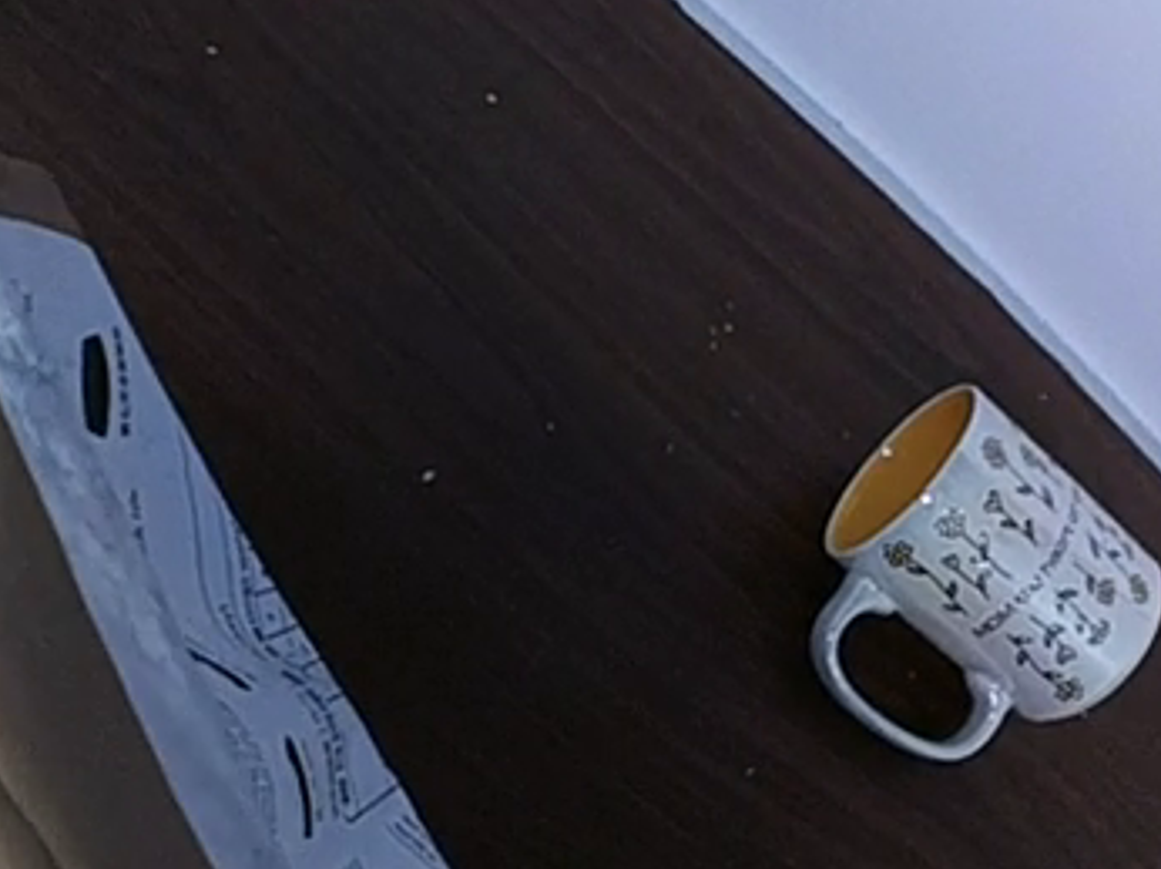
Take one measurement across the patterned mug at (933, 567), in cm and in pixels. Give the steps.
Real span ~ 13.5 cm
Endpoints: (850, 484), (1078, 712)
Apparent span = sqrt((1078 - 850)**2 + (712 - 484)**2) = 322 px
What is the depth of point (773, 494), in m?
0.466
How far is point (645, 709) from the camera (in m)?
0.403
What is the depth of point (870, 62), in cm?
56.3
